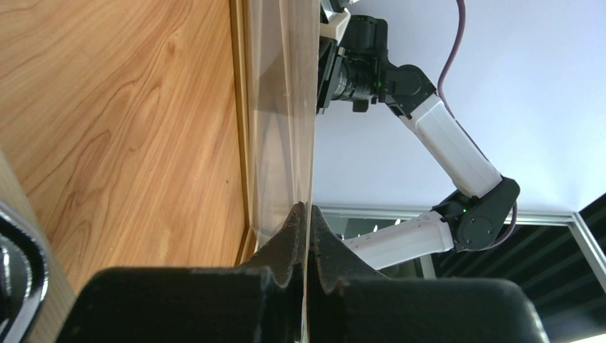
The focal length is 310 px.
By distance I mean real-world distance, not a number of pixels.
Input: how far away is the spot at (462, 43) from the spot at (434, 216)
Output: Estimated: 0.298 m.
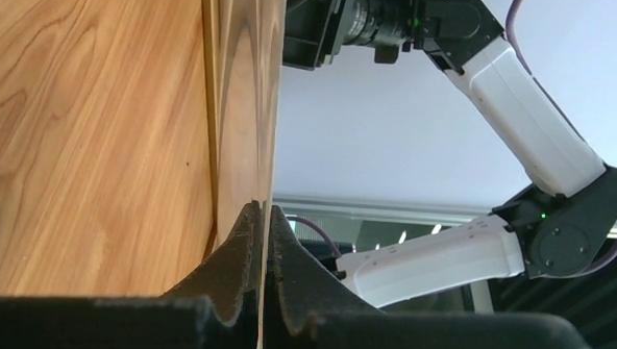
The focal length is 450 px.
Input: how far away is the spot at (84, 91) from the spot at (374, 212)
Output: Estimated: 0.803 m.
